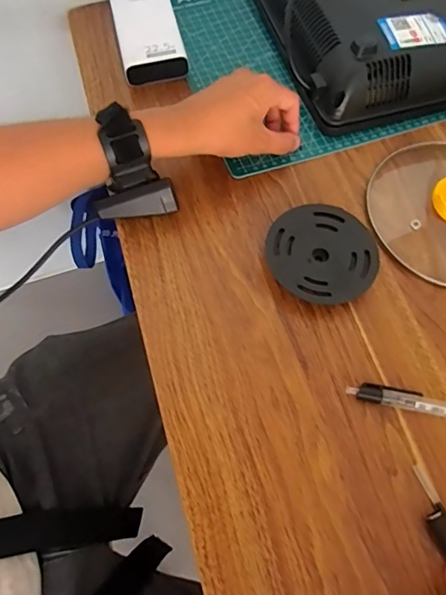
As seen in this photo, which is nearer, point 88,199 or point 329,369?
point 329,369

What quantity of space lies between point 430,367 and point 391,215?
141mm

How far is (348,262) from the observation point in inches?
15.61

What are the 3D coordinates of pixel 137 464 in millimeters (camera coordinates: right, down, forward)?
(-99, 192, 535)

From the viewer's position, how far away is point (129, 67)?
46.6 centimetres

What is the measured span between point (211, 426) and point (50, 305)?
0.96 m

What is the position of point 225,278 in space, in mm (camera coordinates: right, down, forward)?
(2, -17, 400)

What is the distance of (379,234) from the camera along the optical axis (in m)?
0.42

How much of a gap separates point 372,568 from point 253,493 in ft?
0.30

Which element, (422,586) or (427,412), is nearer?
(422,586)

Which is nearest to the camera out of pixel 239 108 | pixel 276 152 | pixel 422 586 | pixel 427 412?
pixel 422 586

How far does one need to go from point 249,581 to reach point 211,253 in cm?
25.1

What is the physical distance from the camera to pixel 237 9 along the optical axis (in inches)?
21.22

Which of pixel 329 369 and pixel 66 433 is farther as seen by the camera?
pixel 66 433

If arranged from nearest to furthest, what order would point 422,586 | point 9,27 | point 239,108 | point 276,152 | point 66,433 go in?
point 422,586, point 239,108, point 276,152, point 66,433, point 9,27

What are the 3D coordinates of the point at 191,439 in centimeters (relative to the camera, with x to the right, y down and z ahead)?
(-2.4, 10.5, 34.6)

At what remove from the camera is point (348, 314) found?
39.3cm

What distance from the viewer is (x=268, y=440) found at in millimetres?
347

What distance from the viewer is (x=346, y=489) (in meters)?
0.33

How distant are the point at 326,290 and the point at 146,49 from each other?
0.31m

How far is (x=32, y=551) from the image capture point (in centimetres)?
40.5

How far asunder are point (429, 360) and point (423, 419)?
0.161ft

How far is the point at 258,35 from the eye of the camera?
52.5 cm
